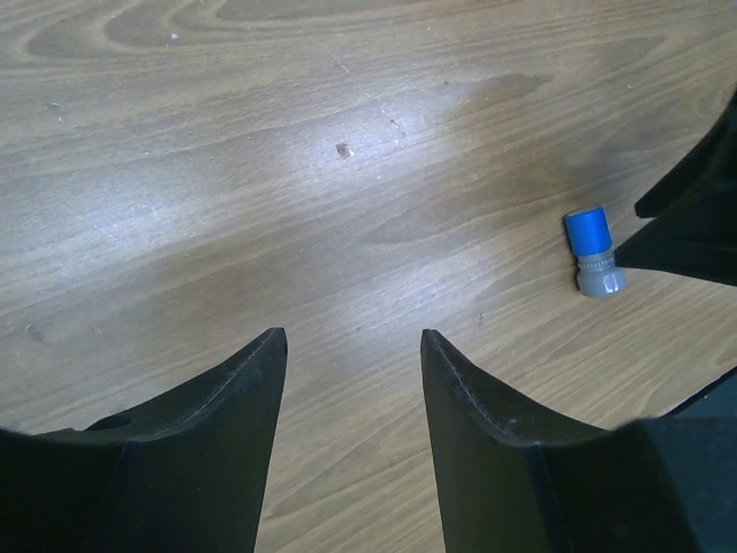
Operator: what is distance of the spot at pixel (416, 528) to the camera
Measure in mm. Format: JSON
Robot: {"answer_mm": 320}
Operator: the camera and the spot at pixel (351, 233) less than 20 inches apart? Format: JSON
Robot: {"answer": true}
